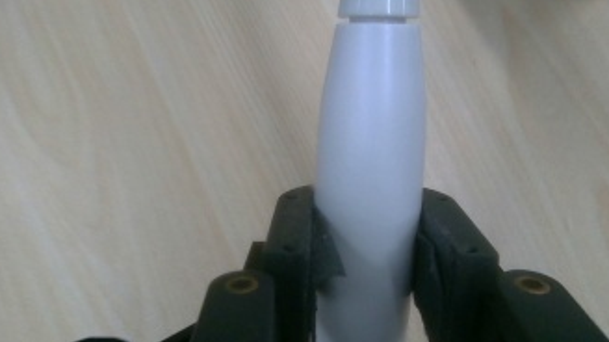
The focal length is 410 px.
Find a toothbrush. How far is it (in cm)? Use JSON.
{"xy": [372, 112], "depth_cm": 7.9}
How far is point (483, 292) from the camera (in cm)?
7.2
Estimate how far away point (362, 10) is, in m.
0.077
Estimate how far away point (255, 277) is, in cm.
7.1
